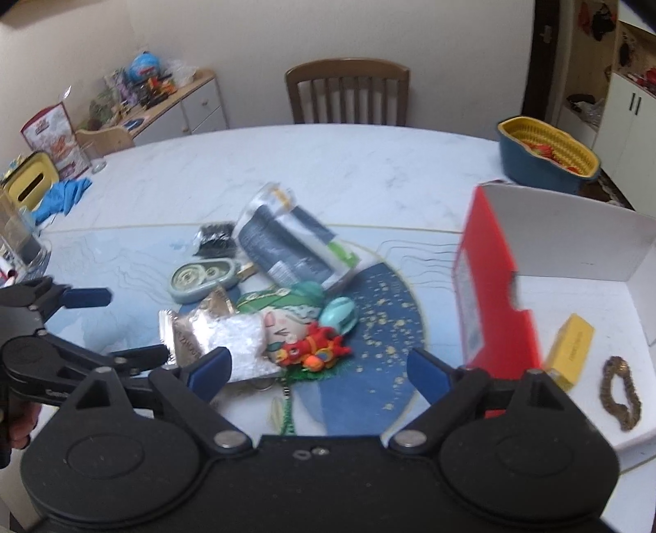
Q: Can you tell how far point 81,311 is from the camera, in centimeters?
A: about 31.3 cm
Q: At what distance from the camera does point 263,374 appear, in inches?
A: about 8.5 in
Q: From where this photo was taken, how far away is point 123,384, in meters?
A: about 0.074 m
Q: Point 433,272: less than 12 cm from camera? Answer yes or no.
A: no
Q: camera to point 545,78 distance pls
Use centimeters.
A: about 177.2 cm
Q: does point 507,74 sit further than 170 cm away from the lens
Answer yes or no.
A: no
